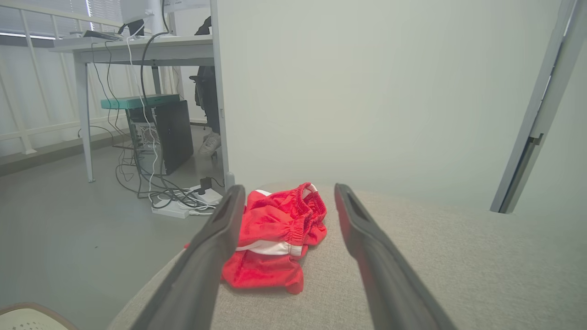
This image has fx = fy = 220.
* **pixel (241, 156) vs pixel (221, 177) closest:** pixel (241, 156)
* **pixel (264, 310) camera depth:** 254 mm
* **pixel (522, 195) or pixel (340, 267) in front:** pixel (340, 267)
